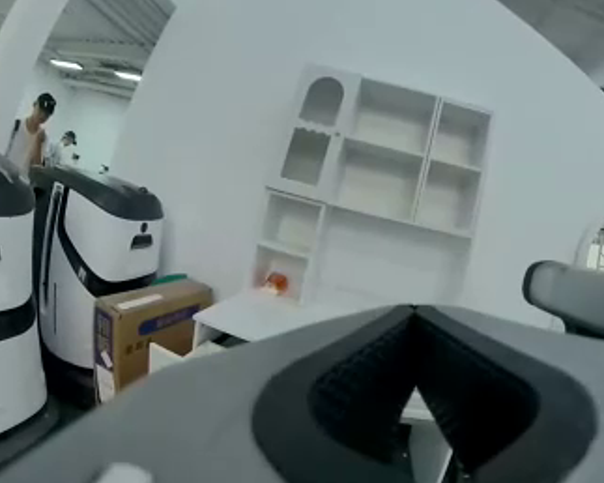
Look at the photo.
Check which of the spot at [219, 330] and the spot at [589, 70] is farther from the camera. -> The spot at [589, 70]
please estimate depth for the spot at [425, 278] -> 1.41m
Guess how far the spot at [326, 246] is from the lens. -> 1.53m
How far back from the lens is the spot at [584, 81]? -> 1.01m
Camera-to-spot at [348, 218] range? -> 1.50m
